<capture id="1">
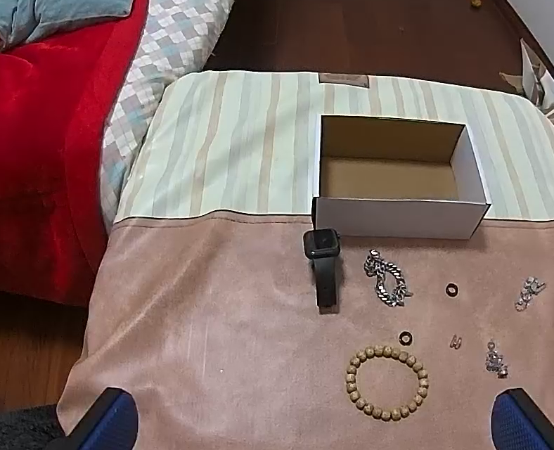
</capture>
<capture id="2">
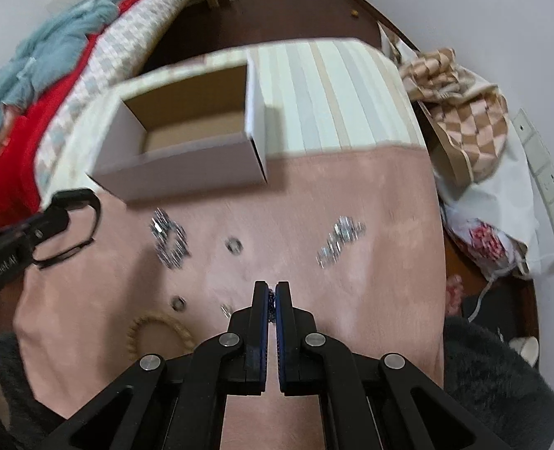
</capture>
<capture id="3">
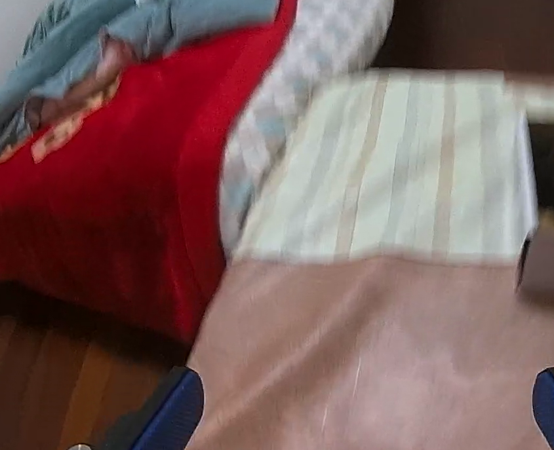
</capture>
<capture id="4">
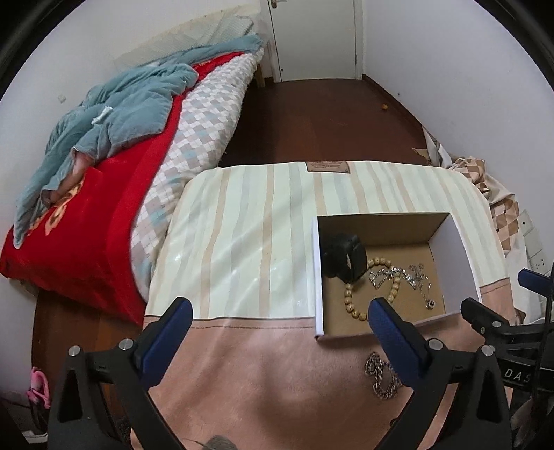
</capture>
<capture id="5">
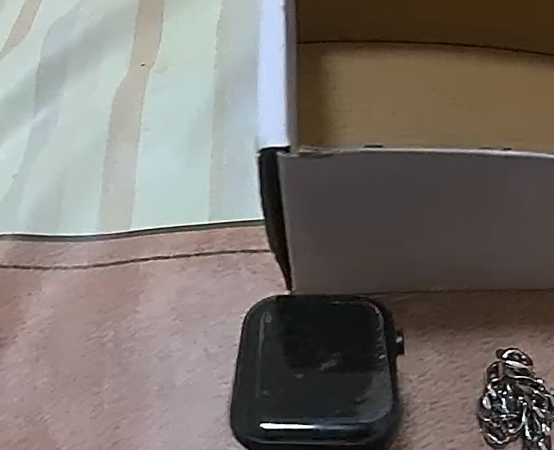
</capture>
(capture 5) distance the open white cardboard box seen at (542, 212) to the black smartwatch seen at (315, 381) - 2.6 inches
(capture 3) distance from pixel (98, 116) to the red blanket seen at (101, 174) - 6.4 inches
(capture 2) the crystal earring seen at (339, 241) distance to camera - 8.6 inches
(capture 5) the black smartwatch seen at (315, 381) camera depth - 3.9 inches
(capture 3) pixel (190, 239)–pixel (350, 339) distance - 9.1 inches
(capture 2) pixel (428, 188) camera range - 8.9 inches
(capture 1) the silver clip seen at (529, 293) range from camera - 16.3 inches
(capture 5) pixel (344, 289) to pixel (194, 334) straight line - 1.8 inches
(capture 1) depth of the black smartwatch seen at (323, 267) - 15.8 inches
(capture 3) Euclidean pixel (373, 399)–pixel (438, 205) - 6.6 inches
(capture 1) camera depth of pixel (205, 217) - 19.3 inches
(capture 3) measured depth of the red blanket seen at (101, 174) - 18.7 inches
